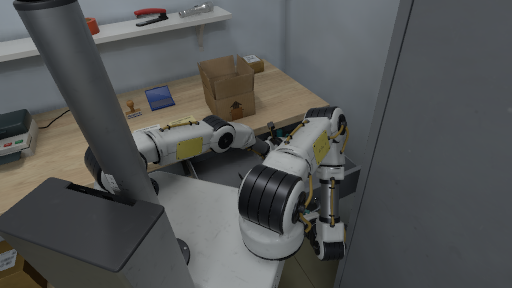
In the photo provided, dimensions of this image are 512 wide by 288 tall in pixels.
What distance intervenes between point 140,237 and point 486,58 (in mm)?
495

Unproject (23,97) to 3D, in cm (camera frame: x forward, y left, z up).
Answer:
(127.6, 104.9, 21.0)

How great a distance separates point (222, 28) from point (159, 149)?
3.498ft

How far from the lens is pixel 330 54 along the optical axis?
137.1 cm

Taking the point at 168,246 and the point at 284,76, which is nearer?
the point at 168,246

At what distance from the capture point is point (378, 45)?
1096mm

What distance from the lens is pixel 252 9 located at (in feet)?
4.986

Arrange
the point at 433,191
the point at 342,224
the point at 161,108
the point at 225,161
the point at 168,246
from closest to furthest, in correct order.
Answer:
the point at 168,246 → the point at 433,191 → the point at 342,224 → the point at 225,161 → the point at 161,108

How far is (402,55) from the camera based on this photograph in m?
0.498

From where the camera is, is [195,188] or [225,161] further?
[225,161]

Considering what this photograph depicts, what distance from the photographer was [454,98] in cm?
43.9

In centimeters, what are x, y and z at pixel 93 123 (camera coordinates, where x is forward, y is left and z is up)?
(32.4, 18.6, 2.3)

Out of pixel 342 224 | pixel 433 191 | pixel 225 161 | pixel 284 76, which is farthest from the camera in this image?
pixel 284 76

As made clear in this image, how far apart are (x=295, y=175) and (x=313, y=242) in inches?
13.55

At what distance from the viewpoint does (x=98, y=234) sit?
31.5cm

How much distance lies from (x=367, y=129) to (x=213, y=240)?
977 millimetres

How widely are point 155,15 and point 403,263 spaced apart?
4.201 ft

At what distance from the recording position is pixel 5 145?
1023 mm

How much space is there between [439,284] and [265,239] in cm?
39.5

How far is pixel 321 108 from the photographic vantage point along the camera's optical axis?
0.685 metres

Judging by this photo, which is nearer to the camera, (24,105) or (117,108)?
(117,108)

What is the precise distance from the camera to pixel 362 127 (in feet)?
4.356

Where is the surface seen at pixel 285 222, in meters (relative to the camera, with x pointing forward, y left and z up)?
(0.470, -0.049, -0.130)
